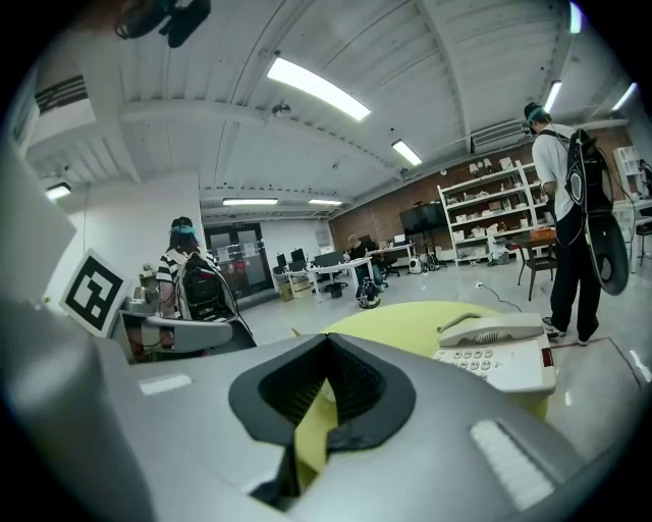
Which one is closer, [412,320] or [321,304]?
[412,320]

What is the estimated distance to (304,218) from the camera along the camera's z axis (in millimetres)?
5589

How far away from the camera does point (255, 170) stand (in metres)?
2.492

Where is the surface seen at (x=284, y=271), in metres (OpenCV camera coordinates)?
(-1.244, 0.375, 4.290)

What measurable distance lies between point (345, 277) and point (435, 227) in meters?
2.996

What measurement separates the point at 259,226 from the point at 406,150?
449.7 centimetres

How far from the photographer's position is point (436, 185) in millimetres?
3142

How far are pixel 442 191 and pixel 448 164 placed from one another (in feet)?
2.869

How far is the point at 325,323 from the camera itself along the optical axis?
2.129 meters

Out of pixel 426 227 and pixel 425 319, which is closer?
pixel 425 319

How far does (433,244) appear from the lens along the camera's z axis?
340.5cm

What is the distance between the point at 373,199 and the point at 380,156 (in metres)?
1.728

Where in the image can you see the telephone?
[498, 352]

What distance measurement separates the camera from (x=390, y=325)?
0.470m

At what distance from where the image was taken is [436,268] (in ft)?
10.236

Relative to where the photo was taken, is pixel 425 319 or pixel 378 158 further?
pixel 378 158

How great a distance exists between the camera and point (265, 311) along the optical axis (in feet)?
10.870

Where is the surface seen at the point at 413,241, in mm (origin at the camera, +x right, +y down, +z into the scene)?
(2284, -472, 3803)
